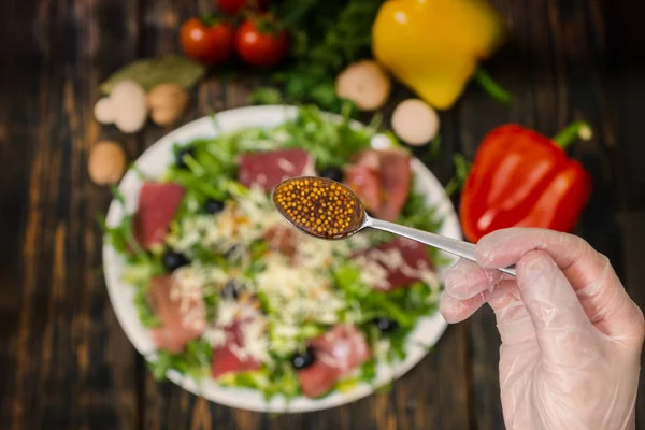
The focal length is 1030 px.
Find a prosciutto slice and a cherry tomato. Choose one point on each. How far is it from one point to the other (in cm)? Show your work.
Prosciutto slice: pixel (397, 262), depth: about 72.8 cm
Cherry tomato: pixel (208, 41), depth: about 75.5 cm
Gap in the image plane: about 21.1 cm
Depth gap = 75.5 - 72.8 = 2.7 cm
Distance = sqrt(gap in the image plane^2 + depth gap^2) = sqrt(21.1^2 + 2.7^2) = 21.3 cm
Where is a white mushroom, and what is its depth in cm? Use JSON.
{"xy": [364, 85], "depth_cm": 76.4}
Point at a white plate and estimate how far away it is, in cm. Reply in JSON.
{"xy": [210, 387], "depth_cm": 72.3}
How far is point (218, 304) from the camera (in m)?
0.737
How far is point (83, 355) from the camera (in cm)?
75.8
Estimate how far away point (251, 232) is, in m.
0.737
